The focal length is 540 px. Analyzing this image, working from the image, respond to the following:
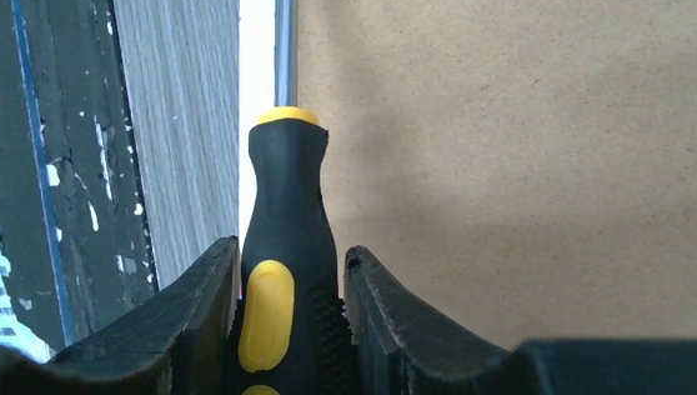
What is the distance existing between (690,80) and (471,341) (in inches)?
4.07

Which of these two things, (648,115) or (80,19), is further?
(80,19)

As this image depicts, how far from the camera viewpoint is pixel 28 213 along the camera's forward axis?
26.1 cm

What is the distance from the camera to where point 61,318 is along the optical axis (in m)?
0.256

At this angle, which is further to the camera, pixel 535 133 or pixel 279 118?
pixel 535 133

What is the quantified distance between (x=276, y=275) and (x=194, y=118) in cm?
12.3

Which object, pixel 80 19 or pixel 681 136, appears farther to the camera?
pixel 80 19

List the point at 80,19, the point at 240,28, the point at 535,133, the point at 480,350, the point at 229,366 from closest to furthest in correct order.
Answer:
the point at 480,350 < the point at 229,366 < the point at 535,133 < the point at 240,28 < the point at 80,19

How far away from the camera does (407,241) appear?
6.90 inches

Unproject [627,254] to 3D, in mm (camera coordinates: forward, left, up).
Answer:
(151, -74, -15)

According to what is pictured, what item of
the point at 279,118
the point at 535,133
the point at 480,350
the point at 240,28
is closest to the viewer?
the point at 480,350

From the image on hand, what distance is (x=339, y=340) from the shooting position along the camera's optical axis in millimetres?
112

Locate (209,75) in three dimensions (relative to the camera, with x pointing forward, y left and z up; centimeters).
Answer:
(21.3, 5.6, 4.9)

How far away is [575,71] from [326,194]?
8.4cm

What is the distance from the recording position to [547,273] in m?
0.159

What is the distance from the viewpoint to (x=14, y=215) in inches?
10.44

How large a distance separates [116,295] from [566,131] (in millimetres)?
200

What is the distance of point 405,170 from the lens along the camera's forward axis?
6.86 inches

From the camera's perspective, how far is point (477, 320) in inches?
6.63

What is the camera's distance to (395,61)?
0.173 meters

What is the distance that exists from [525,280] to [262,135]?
0.087 metres

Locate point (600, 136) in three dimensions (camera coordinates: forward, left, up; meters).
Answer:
(0.152, -0.068, 0.016)

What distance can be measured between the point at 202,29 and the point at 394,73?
87 millimetres
